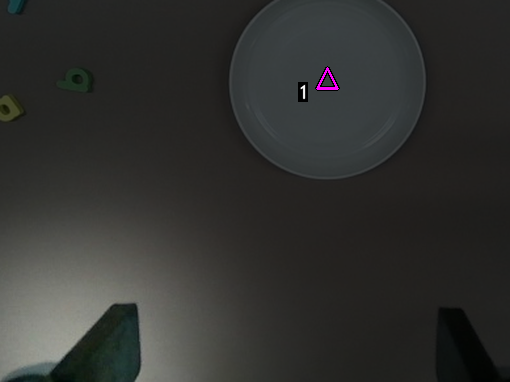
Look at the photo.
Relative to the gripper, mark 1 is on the right.
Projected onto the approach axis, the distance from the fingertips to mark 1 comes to 37.6 cm.
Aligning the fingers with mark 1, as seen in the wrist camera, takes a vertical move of 7.4 cm up.
